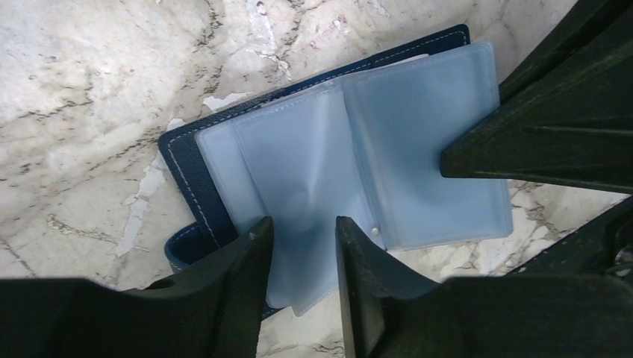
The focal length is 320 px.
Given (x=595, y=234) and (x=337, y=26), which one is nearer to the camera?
(x=337, y=26)

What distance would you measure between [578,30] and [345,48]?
90 millimetres

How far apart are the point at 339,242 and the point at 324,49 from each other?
0.088 meters

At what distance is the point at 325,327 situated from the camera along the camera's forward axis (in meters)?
0.185

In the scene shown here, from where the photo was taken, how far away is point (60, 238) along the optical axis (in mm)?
127

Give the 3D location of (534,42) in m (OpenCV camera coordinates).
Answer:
(0.133, -0.087, 0.198)

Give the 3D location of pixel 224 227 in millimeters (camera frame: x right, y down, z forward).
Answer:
(-42, 20, 142)

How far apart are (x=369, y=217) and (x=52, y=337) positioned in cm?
15.0

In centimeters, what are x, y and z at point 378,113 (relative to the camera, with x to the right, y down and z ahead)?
(2.7, -3.1, 14.6)

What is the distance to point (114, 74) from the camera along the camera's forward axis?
0.399 feet

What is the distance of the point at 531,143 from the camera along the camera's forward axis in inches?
4.93

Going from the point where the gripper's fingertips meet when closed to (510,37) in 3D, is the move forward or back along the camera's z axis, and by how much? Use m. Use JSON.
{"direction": "forward", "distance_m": 0.041}

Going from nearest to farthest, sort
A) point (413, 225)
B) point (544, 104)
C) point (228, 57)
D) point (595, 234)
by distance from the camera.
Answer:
point (544, 104) → point (228, 57) → point (413, 225) → point (595, 234)

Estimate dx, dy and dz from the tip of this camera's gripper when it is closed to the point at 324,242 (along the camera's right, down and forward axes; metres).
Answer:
(0.010, 0.011, 0.009)

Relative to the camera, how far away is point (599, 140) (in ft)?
0.388

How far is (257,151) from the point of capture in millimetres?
136

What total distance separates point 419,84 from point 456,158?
0.114 feet

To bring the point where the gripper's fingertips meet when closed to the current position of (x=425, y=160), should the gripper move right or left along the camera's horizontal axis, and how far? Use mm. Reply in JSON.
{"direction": "right", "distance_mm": 56}

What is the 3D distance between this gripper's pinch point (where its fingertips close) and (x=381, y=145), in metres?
0.051

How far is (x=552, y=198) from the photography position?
23.8 cm

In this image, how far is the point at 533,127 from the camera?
12.1cm

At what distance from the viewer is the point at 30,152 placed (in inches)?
4.61

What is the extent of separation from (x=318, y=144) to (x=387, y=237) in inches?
2.61

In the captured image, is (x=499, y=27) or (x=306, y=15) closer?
(x=306, y=15)

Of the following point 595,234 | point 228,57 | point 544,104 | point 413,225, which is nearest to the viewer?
point 544,104

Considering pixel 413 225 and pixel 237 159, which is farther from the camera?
pixel 413 225
